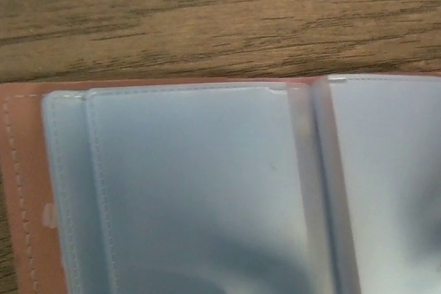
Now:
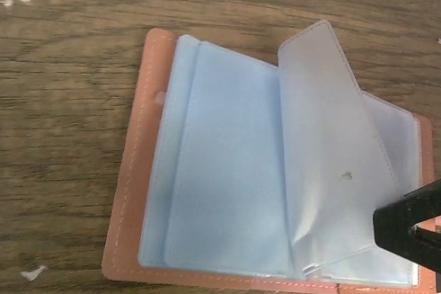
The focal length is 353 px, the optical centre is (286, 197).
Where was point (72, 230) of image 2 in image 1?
out of view
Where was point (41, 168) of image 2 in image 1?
out of view
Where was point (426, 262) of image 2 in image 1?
moved
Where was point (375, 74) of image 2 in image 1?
[358, 58]
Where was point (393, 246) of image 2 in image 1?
moved
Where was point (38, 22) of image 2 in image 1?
out of view
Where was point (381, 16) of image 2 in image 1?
out of view
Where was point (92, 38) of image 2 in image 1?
out of view
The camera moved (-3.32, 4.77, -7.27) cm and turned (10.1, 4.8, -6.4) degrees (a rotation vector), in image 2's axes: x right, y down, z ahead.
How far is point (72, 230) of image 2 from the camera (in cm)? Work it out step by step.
In image 1: out of view, so can't triangulate
Depth by eye ≈ 13.1 cm
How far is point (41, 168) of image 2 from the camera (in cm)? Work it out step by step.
In image 1: out of view, so can't triangulate
Depth by eye ≈ 13.1 cm
